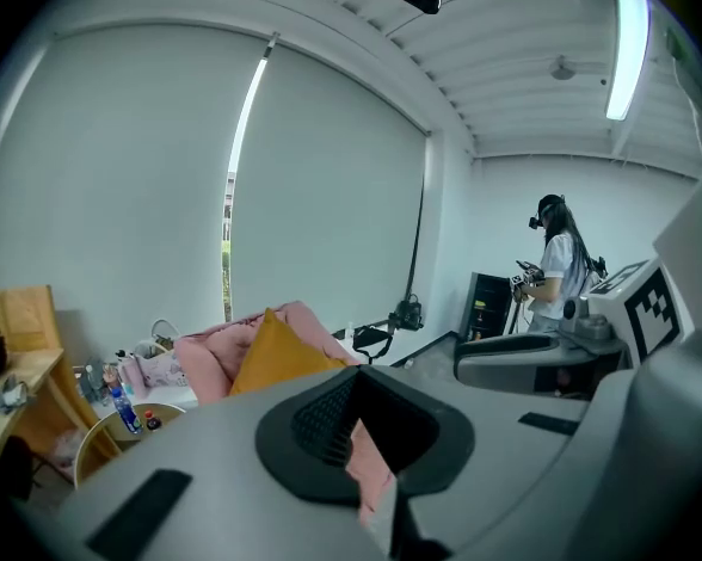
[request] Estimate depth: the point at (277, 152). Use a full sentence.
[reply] The point at (277, 152) sits 0.895 m from the camera.
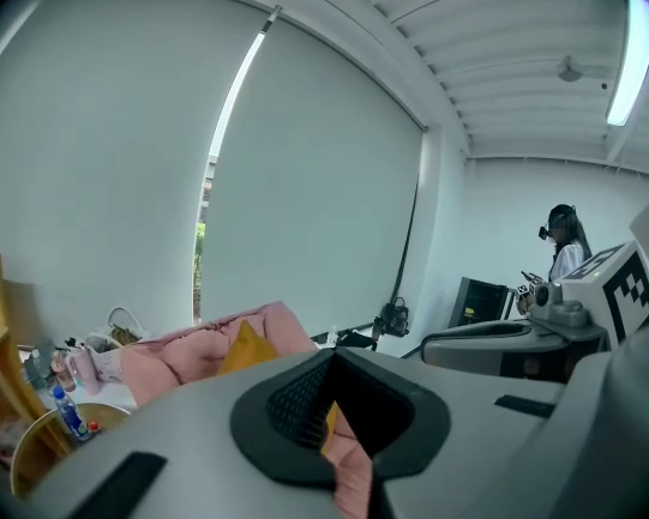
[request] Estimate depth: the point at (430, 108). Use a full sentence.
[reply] The point at (430, 108) sits 1.543 m from the camera.
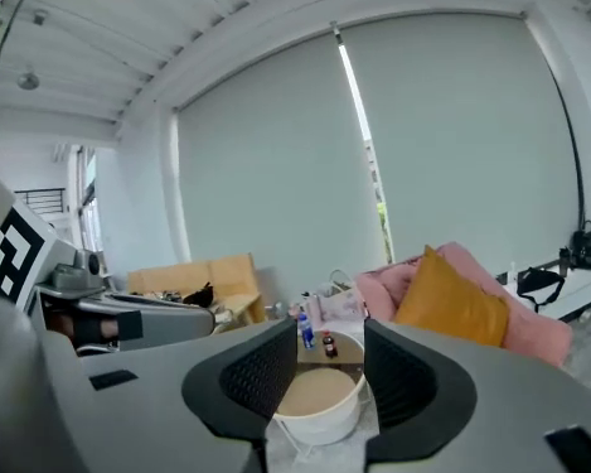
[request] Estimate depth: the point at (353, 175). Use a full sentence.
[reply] The point at (353, 175) sits 1.185 m from the camera.
